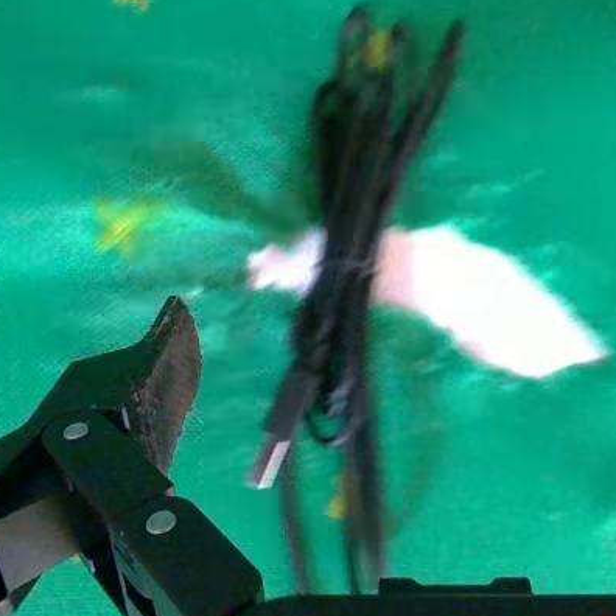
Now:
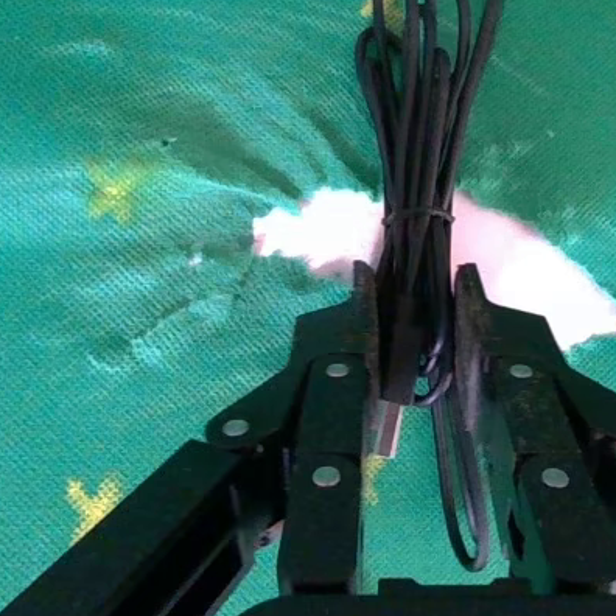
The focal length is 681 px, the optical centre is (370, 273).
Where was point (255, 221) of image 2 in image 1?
[251, 256]
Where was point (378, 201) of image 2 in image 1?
hidden
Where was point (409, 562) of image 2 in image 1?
hidden
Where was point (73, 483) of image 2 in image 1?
hidden
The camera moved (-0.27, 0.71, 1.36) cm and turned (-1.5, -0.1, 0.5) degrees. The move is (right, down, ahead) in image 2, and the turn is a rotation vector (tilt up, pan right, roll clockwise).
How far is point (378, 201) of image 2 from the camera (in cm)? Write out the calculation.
Match in image 1: hidden, so can't triangulate
Estimated depth ≈ 19.6 cm
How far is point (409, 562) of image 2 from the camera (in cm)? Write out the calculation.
Match in image 1: hidden, so can't triangulate
Estimated depth ≈ 19.0 cm
